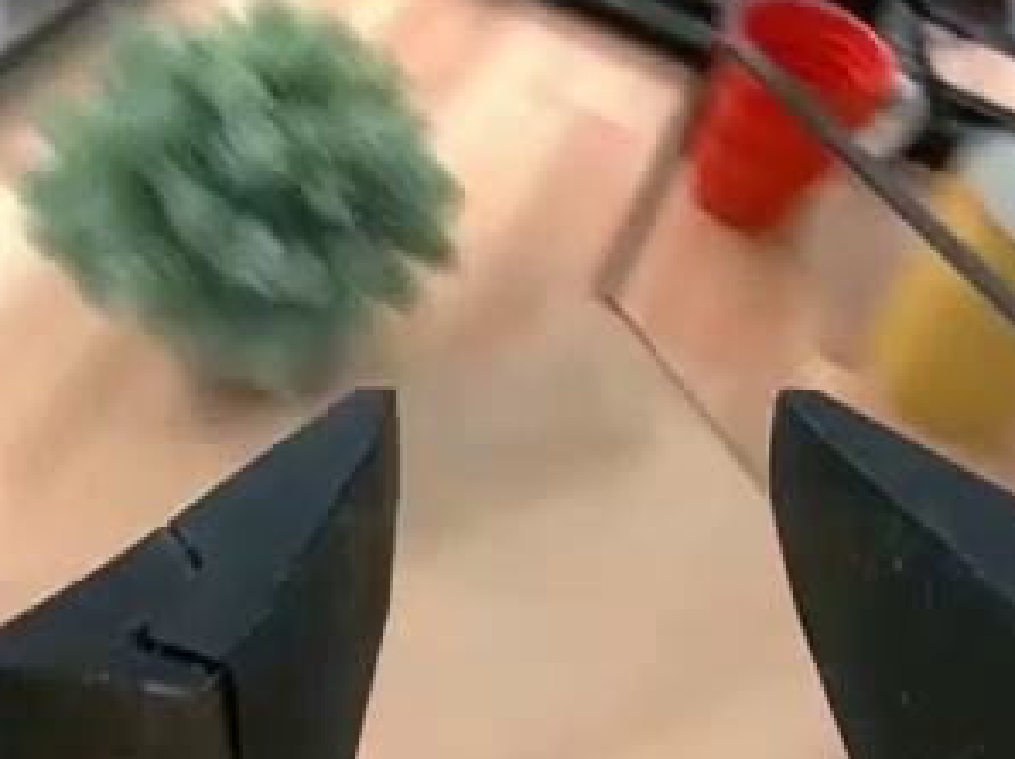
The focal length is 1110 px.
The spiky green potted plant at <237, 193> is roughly 13.0 cm across.
